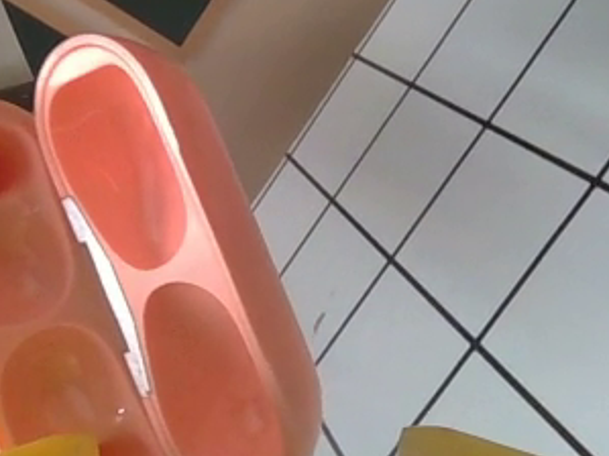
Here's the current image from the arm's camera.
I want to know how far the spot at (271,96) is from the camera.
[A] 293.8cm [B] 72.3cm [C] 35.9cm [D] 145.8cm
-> [B]
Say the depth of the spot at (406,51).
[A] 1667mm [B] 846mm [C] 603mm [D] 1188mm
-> [C]
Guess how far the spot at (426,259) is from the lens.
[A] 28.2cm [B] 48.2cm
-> [B]
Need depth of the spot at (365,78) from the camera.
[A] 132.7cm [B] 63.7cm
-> [B]
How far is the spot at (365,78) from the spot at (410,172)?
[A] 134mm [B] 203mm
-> [A]
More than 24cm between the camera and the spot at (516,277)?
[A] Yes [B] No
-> [A]
